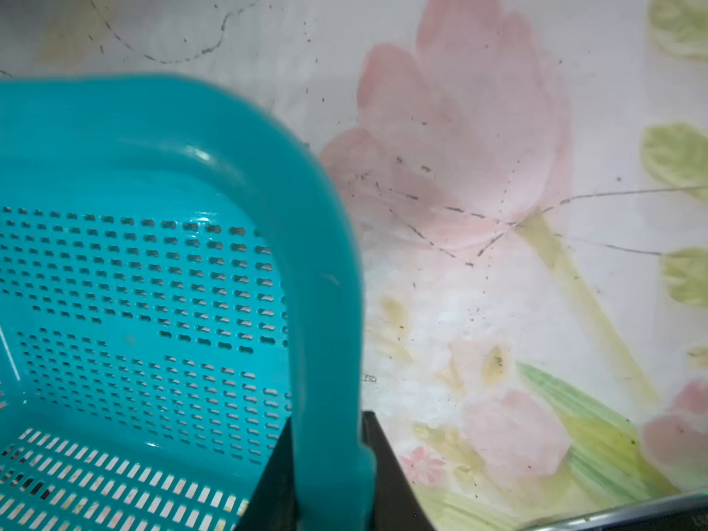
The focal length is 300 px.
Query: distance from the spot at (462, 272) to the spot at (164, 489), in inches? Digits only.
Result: 9.3
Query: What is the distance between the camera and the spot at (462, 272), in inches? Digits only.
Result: 6.2
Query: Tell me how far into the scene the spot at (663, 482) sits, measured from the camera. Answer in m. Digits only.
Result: 0.176
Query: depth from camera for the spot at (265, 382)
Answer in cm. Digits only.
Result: 17.7
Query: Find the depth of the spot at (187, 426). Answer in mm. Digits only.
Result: 204
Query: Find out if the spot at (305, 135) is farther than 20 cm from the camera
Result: no
